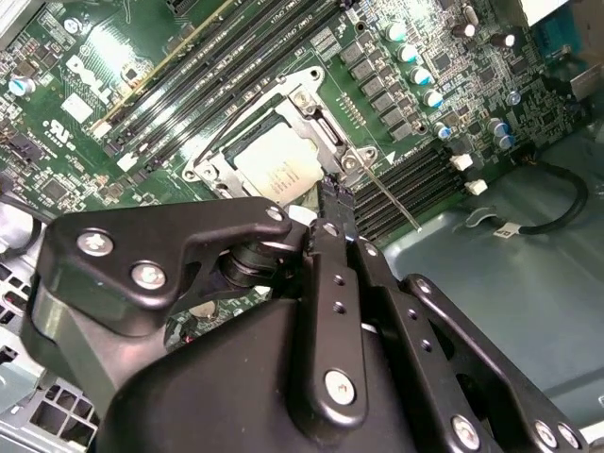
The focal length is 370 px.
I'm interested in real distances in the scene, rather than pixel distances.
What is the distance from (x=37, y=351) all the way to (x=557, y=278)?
19.4 centimetres

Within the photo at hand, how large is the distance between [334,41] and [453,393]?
0.175 meters

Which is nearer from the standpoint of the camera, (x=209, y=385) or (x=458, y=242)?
(x=209, y=385)

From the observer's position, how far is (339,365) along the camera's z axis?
2.67 inches

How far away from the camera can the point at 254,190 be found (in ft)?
0.744

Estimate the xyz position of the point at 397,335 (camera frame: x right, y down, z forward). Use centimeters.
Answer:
(2.3, 2.6, 8.7)

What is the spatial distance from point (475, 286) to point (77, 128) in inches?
9.31

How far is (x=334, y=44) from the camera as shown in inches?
7.60

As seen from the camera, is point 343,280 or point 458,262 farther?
point 458,262

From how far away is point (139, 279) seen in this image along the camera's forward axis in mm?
68

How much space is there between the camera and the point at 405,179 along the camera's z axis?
0.754 feet

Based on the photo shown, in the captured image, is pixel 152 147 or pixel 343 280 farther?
pixel 152 147

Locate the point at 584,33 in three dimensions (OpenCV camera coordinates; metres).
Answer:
(0.135, -0.091, 0.176)

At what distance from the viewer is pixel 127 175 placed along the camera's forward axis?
0.227 metres

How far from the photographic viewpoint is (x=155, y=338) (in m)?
0.070

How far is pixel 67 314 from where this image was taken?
0.066 m

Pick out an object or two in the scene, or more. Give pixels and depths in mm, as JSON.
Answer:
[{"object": "thin locking lever", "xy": [394, 198], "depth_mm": 237}]

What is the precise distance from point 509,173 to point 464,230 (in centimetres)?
4.7
